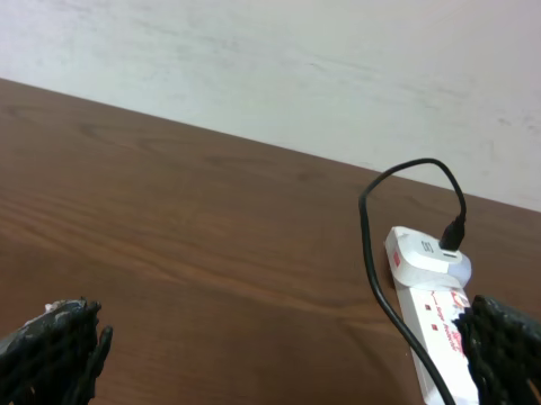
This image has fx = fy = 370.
Q1. Work out how far pixel [170, 377] is from the camera's viewpoint. Measure in mm.
A1. 244 millimetres

Q2. What's the camera depth reading for pixel [413, 263], in mm?
A2. 325 millimetres

Q3. Would you say pixel [46, 173] lies more than 200 millimetres from where the camera is? (yes/no)
A3. Yes

Q4. What's the as-the-crow-flies distance from pixel [413, 263] to pixel [123, 131], in mm?
A4. 440 millimetres

Q5. What's the range from the camera to pixel [123, 131], in mm?
A5. 544 millimetres

Q6. What's the difference between how far pixel [27, 19] is and how far pixel [69, 163] is from the camera, in mm?
A6. 125 millimetres

